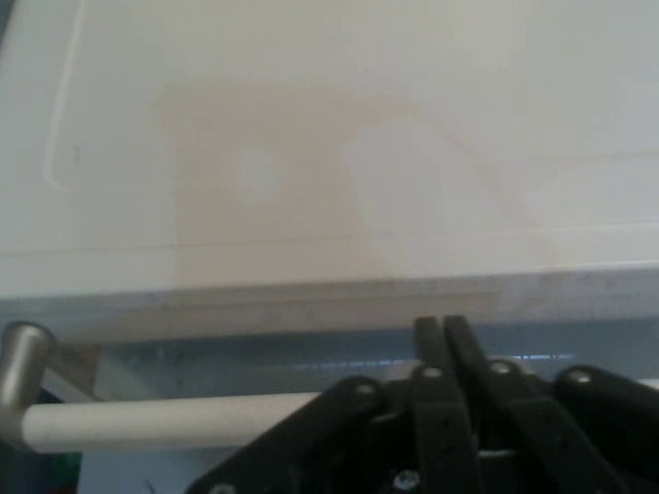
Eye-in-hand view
Input: From where the camera stands, is pixel <150, 115> or the handle @ <155, 422> closer?
Output: The handle @ <155, 422>
Input: depth of pixel <365, 136>
Output: About 257 mm
Input: What's the distance to pixel <241, 151> from the camera position?
Output: About 257 mm
Input: Find the depth of pixel <627, 274>.
Output: About 234 mm
